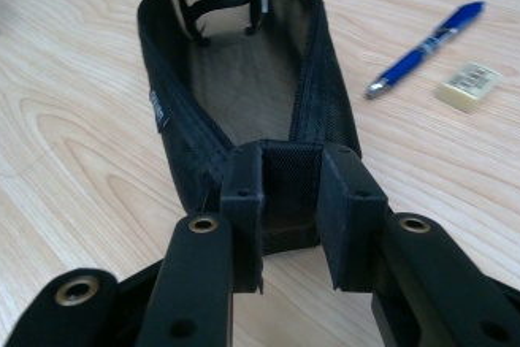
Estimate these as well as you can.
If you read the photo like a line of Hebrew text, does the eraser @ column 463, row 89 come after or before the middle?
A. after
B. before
B
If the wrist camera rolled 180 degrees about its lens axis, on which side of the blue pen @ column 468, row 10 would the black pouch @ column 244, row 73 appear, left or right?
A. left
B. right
B
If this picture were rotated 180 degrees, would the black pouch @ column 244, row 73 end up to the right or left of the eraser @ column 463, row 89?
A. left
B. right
B
